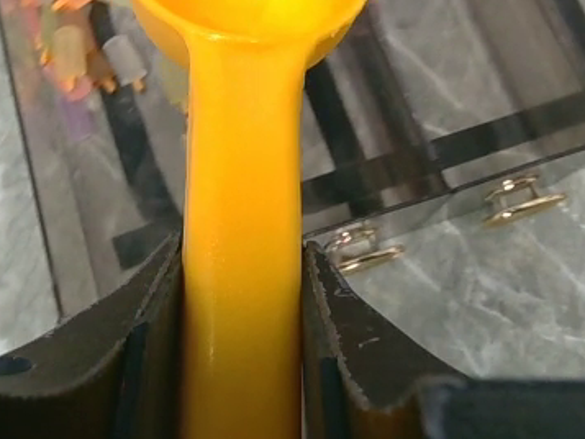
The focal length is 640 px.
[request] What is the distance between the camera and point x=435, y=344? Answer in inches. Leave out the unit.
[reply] 12.2
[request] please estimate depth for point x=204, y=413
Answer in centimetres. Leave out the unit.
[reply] 11.3
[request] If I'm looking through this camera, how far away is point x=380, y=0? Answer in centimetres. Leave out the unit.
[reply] 35.5
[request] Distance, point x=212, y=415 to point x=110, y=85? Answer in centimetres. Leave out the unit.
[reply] 25.2
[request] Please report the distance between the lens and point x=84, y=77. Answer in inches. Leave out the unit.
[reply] 12.8
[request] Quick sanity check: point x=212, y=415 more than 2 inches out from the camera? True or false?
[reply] True
